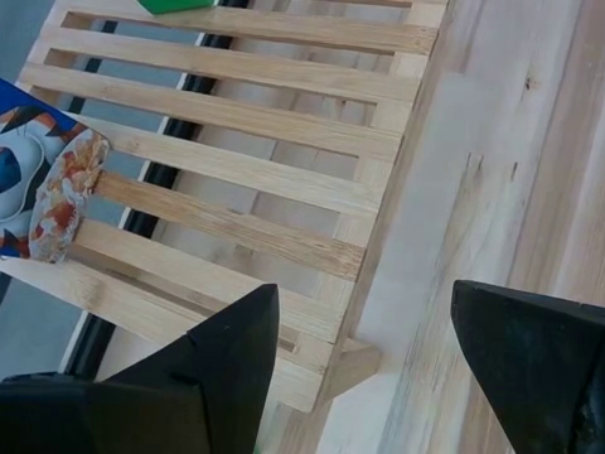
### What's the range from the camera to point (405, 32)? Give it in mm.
187 mm.

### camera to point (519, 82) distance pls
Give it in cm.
34.0 cm.

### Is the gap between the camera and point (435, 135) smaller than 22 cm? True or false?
False.

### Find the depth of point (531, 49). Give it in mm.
344 mm.

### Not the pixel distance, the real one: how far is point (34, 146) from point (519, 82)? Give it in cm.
35.4 cm.

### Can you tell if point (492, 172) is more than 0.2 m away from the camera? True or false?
True.

